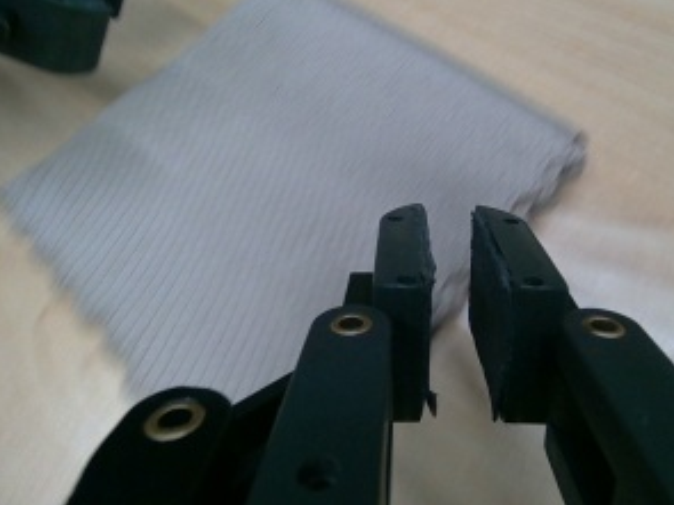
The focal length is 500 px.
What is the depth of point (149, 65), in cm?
18.0
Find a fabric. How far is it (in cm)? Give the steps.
Location: (197, 213)
Endpoints: (109, 341), (459, 69)
Size in pixels = sqrt((459 - 109)^2 + (341 - 69)^2) = 443 px
Actual size ≈ 13.3 cm
Distance = focal length * actual size / size in pixels = 500 * 13.3 / 443 = 15.0 cm
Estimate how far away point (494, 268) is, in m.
0.079
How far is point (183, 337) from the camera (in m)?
0.128
